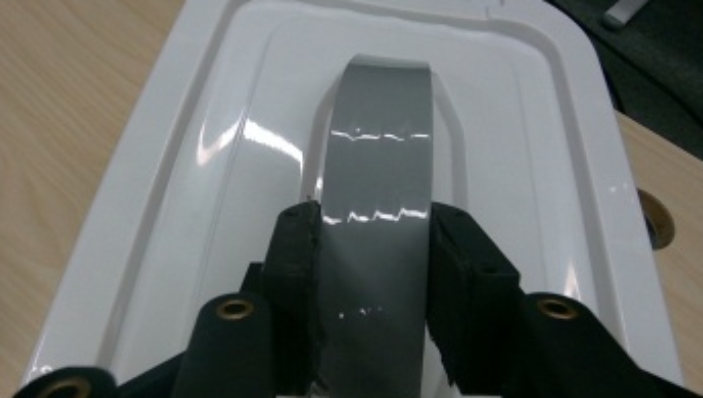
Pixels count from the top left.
Input: From the camera, how far is pixel (379,390)?
Output: 9.0 cm
Input: How far away does pixel (411,313) sit from the point where this was shot?
Output: 8.8 cm
Input: nearer the camera? pixel (691,190) or pixel (689,139)
Output: pixel (691,190)
Input: Estimate depth: pixel (88,243).
Output: 13.5 cm
Input: Find the depth of pixel (661,156).
Output: 34.5 cm
Input: How far does pixel (19,58) lie from the point of view of this shot?
Output: 31.2 cm
Input: How far from pixel (379,390) is pixel (411,313)?
Output: 1.8 cm
Input: What's the as-the-crow-flies distance from pixel (19,58) to pixel (661,156)?
Output: 48.2 cm
